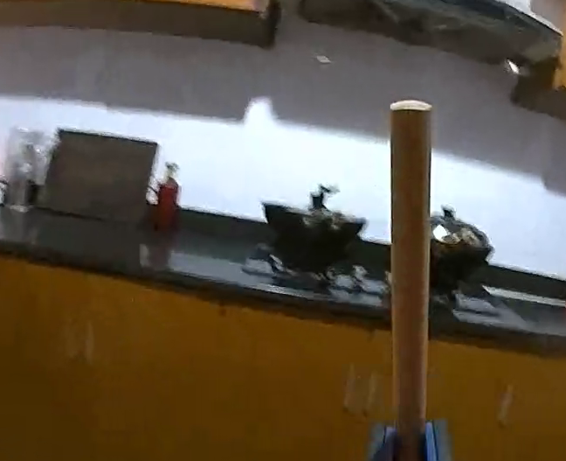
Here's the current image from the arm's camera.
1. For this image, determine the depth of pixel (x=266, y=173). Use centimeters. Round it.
Estimated at 188 cm.
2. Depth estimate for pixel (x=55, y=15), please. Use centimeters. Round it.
Estimated at 171 cm.
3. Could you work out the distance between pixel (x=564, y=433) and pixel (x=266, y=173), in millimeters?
roughly 1290 mm
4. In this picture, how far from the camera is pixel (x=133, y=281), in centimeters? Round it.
Looks like 134 cm.
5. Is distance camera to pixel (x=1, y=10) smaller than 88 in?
yes
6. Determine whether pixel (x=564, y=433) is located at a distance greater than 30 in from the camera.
yes
